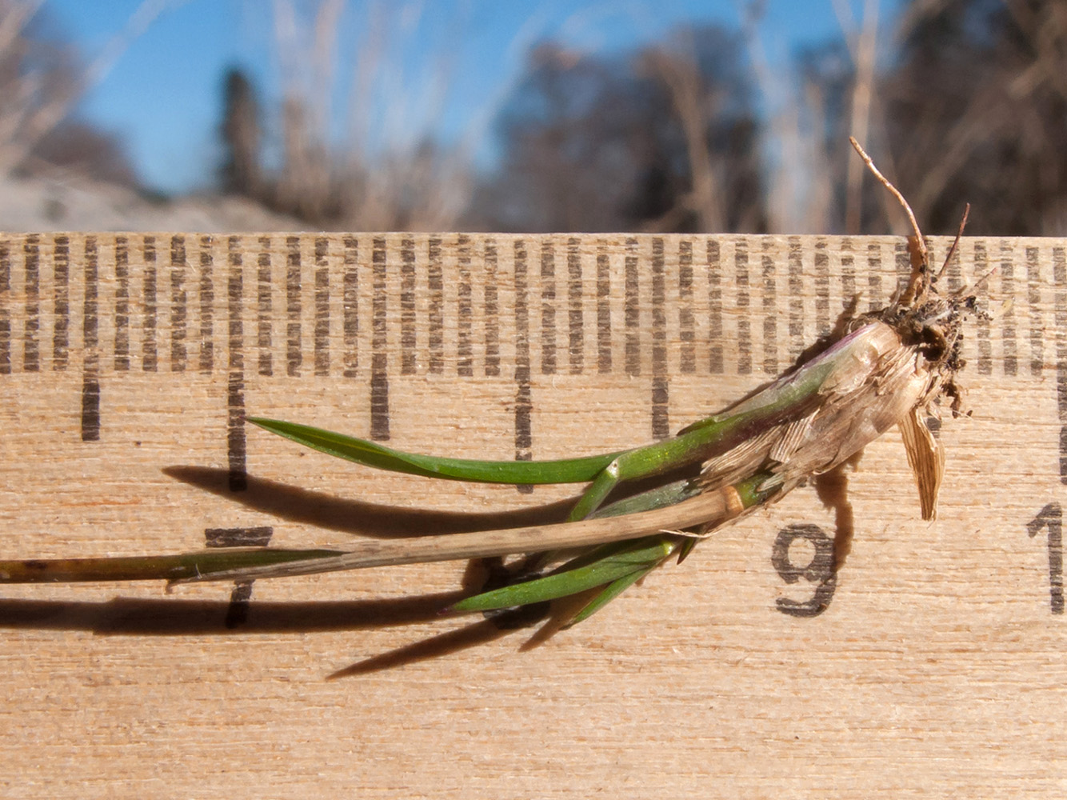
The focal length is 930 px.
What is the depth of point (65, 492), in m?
0.035
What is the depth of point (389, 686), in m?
0.035
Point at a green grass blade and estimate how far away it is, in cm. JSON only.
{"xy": [438, 462], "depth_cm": 3.1}
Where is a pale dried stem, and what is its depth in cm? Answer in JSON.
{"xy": [511, 538], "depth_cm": 3.1}
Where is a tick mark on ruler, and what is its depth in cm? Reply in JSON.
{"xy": [235, 370], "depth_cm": 3.5}
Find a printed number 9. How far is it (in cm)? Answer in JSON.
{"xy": [807, 571], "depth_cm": 3.5}
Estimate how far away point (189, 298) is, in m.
0.036
